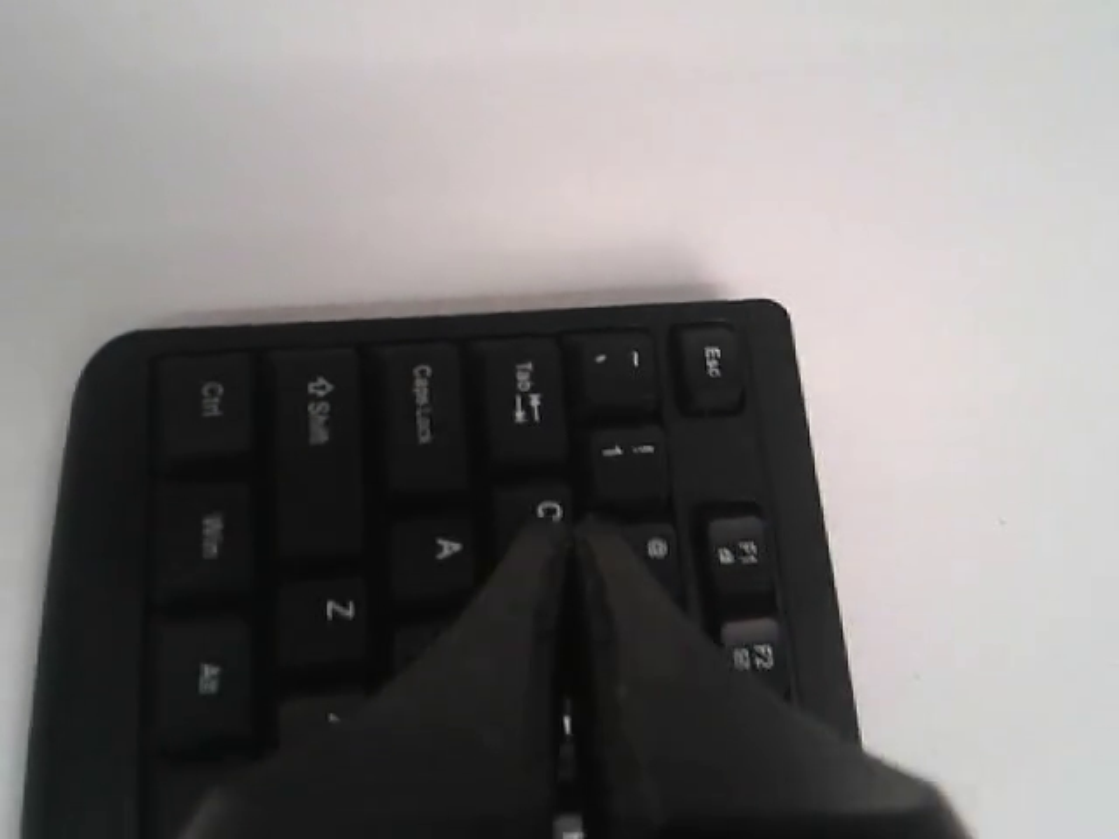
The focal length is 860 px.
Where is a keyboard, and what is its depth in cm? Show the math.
Location: (289, 499)
Endpoints: (46, 601), (817, 489)
Span in the image = √((817 − 46)² + (601 − 489)²) = 779 px
Real span ≈ 14.1 cm
Depth = focal length × real span / span in the image = 860 × 14.1 / 779 = 15.6 cm
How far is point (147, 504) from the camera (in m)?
0.152
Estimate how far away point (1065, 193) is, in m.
0.221
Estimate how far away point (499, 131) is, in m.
0.198
